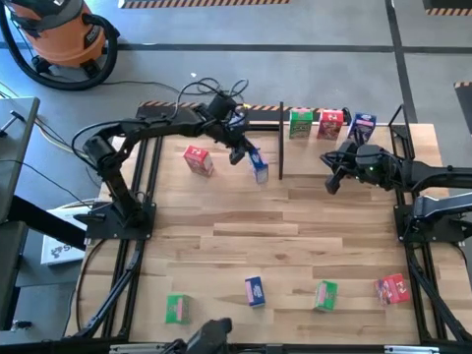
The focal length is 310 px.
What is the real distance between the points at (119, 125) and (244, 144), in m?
0.371
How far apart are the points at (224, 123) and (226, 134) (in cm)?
3.6
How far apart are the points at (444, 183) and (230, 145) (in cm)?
59.7
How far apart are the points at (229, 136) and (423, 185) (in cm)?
55.1
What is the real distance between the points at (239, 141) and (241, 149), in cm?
4.8
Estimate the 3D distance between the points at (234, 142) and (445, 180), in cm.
58.5
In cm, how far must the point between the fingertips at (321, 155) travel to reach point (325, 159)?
3.3
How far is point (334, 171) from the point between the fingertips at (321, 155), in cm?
7.9
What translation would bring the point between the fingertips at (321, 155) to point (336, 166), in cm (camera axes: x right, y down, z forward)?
3.3, 3.4, -6.3
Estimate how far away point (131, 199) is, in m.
0.897
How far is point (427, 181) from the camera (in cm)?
74.1
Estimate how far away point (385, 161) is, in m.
0.739
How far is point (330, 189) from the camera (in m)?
0.842
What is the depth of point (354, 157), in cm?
82.1
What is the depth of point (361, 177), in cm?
82.9
